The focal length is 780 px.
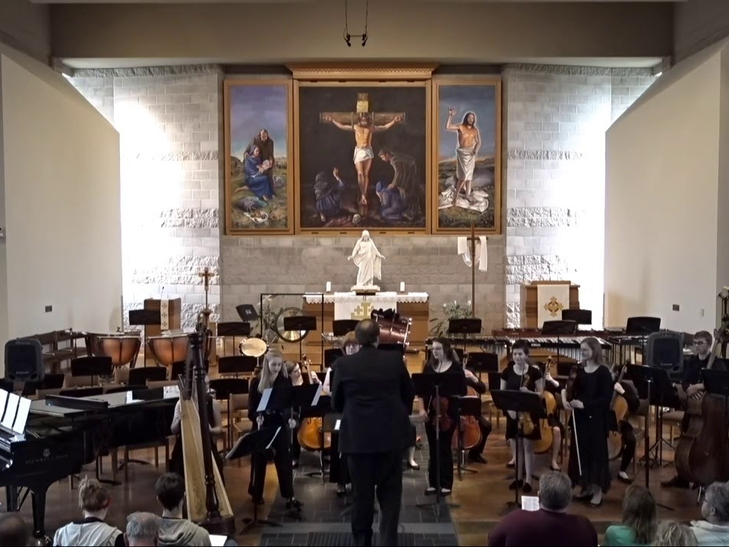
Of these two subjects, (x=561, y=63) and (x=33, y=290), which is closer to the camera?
(x=33, y=290)

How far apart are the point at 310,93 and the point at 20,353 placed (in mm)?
11165

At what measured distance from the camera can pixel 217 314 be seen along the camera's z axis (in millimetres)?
19483

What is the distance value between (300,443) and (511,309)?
11010 millimetres

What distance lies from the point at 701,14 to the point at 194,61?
11.4 meters

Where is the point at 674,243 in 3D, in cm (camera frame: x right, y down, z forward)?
(617, -60, 1546)

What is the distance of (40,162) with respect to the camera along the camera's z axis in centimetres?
1512

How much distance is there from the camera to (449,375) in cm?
812

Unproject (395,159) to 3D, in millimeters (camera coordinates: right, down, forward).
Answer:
(775, -2880, 19622)

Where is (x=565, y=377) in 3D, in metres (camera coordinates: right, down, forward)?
(2.85, 1.47, 11.05)

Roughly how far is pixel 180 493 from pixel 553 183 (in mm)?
15690

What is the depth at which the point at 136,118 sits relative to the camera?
1976 centimetres

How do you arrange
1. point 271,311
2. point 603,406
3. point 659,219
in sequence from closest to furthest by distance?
point 603,406, point 659,219, point 271,311

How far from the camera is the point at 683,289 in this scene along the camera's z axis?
15.1 meters

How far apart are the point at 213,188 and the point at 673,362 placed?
41.0 ft

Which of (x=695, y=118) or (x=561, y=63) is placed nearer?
(x=695, y=118)

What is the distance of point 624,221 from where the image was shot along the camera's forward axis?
18.1 m

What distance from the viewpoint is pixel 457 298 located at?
19.7 m

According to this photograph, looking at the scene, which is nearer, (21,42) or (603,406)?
(603,406)

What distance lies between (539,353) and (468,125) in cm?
659

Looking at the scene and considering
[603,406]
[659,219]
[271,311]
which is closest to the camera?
[603,406]

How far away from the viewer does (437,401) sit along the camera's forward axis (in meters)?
8.18

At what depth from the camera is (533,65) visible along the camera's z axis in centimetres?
1922
